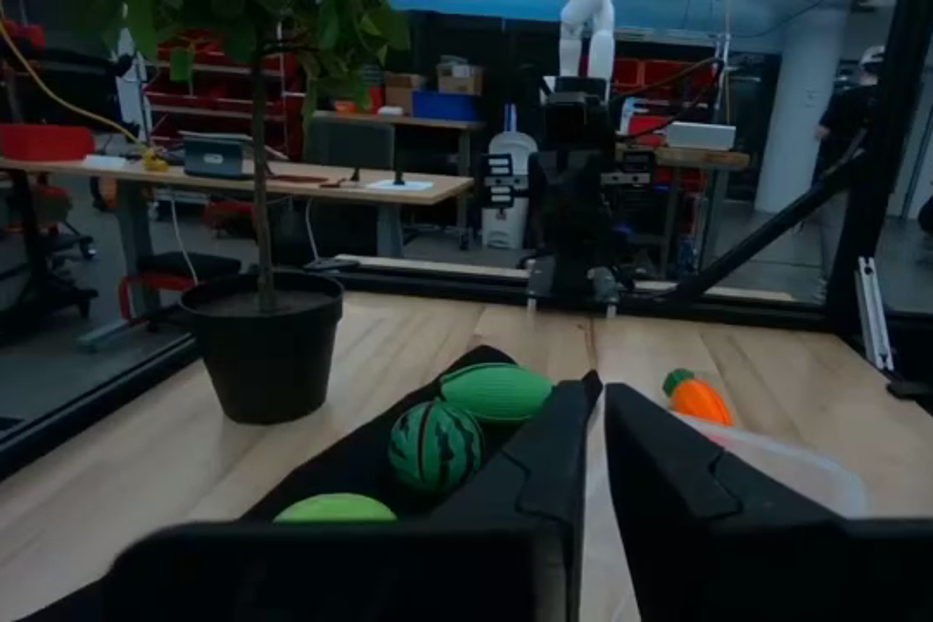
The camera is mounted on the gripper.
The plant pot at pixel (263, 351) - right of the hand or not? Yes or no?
no
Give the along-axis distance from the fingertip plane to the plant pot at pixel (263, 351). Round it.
30cm
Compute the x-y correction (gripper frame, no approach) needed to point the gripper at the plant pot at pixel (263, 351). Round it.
left 23cm, down 12cm
